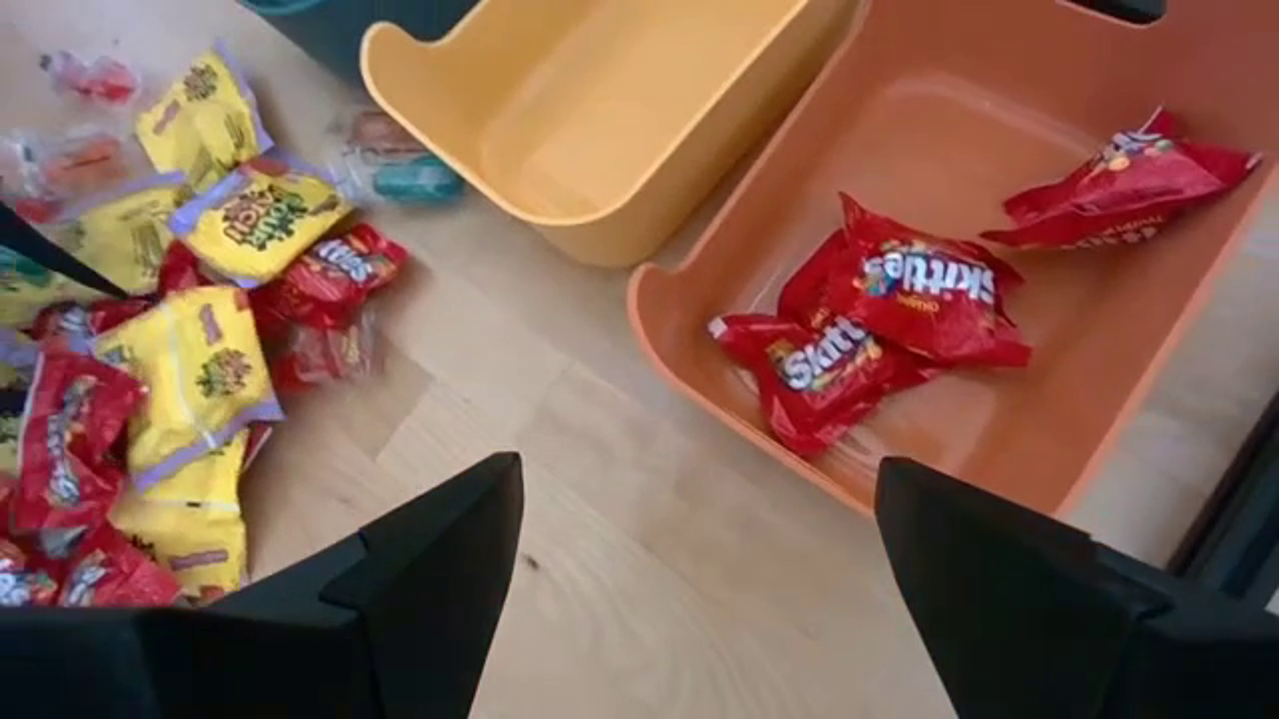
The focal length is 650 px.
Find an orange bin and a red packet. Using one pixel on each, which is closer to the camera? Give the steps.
Orange bin: at (970, 92), depth ~ 28.4 cm
Red packet: at (1156, 172), depth ~ 21.5 cm
Comparison: 21.5 < 28.4
Closer to the camera: red packet
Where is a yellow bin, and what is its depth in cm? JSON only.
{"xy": [592, 102], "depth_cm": 32.7}
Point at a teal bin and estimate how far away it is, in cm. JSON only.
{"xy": [330, 40], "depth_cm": 29.8}
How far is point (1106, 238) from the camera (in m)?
0.235
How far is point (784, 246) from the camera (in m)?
0.285
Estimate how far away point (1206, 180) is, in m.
0.205
